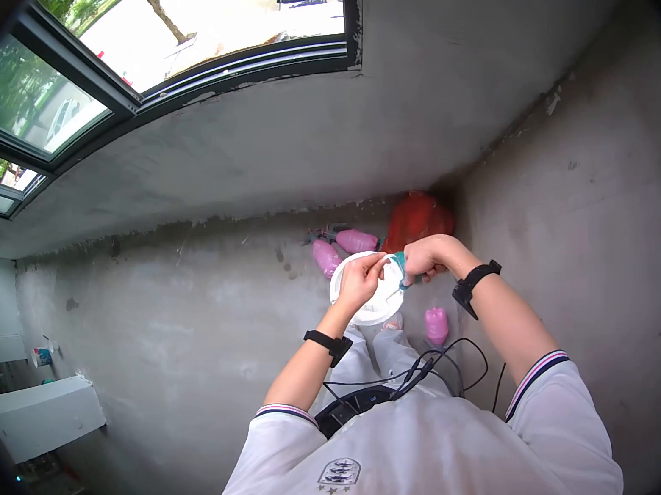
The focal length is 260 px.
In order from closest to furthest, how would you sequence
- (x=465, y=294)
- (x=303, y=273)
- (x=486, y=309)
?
(x=486, y=309)
(x=465, y=294)
(x=303, y=273)

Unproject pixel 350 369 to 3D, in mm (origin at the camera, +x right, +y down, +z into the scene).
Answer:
(65, 409, 803)

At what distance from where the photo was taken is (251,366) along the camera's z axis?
62.52 inches

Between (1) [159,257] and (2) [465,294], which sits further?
(1) [159,257]

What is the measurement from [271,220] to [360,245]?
0.617 m

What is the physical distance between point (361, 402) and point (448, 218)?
1123 millimetres

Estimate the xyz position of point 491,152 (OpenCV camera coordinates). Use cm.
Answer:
(64.7, -38.9, 84.9)

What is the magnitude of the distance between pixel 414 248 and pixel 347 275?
0.443 feet

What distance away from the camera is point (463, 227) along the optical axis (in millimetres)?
1232

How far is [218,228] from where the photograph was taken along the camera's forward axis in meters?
1.700

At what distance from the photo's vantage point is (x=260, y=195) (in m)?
1.372

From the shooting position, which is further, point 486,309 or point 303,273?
point 303,273

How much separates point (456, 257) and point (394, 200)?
1.252m

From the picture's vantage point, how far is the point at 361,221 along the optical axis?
61.29 inches

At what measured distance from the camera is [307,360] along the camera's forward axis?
16.17 inches

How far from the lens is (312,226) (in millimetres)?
1569

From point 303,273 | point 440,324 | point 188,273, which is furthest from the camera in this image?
point 188,273

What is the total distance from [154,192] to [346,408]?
127.9 cm

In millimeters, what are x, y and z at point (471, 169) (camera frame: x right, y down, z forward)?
(639, -357, 1019)

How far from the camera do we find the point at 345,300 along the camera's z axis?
47.6 centimetres

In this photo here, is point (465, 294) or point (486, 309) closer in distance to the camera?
point (486, 309)

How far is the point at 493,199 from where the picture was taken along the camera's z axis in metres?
0.895

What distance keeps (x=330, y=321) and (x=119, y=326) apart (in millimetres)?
2630
